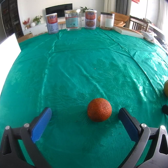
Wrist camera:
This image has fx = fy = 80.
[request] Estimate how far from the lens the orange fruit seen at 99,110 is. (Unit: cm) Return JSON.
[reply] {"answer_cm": 8.8}
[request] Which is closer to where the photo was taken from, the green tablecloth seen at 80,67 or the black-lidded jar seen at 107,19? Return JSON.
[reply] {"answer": "green tablecloth"}
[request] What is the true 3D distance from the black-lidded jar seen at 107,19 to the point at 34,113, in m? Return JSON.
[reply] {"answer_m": 0.523}
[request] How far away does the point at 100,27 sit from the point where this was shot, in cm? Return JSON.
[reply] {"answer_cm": 40.1}
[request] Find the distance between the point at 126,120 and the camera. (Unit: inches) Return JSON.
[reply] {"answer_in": 3.2}
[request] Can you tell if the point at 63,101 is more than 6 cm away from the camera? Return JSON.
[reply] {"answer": true}
